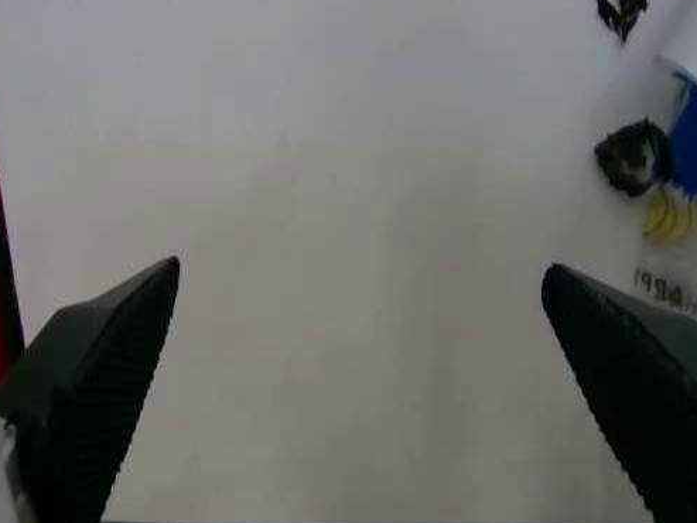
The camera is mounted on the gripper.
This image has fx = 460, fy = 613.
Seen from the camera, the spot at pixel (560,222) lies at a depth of 51 cm.
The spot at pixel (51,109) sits 50 cm from the camera.
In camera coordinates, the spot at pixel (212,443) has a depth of 56 cm.
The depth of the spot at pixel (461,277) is 52 cm.
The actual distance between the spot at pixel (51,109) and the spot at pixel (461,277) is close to 48 cm.
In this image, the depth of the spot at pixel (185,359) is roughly 54 cm.
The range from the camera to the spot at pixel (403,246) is 52 cm.
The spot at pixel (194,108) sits 49 cm from the camera.
